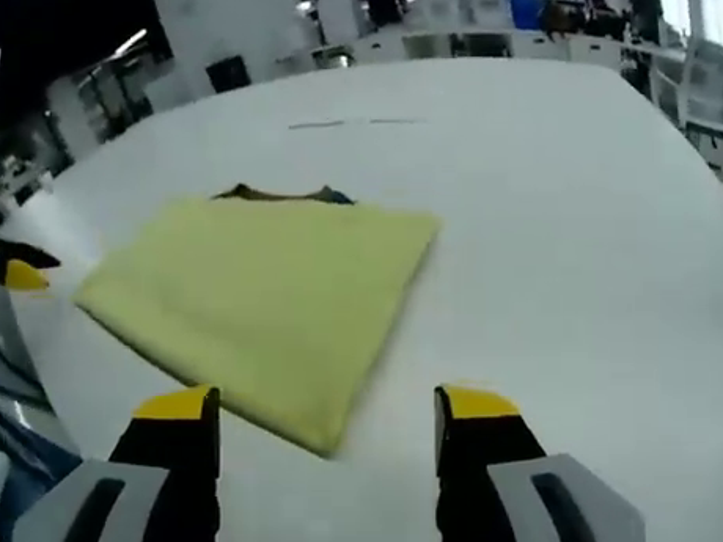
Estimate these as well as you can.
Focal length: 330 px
1. How far is point (x=112, y=117) from point (x=333, y=371)?
A. 3487 mm
B. 13156 mm
C. 6773 mm
D. 25555 mm
C
2. Between point (x=96, y=307) and point (x=112, y=117), how much farther out is the latter?
A. 4084 mm
B. 1984 mm
C. 8405 mm
A
3. Work out how much farther point (x=164, y=154) lies from the camera than point (x=333, y=371) does.
A. 959 mm
B. 1849 mm
C. 497 mm
C
4. Point (x=233, y=406) is how far from the camera?
A. 261 mm
B. 91 mm
C. 184 mm
D. 129 mm
C
5. In three-dimensional space, how far apart are point (x=96, y=307) and point (x=164, y=154)?
A. 280 mm
B. 568 mm
B
6. checking depth order, point (x=187, y=62) or point (x=571, y=448) nearer the camera?
A. point (x=571, y=448)
B. point (x=187, y=62)
A
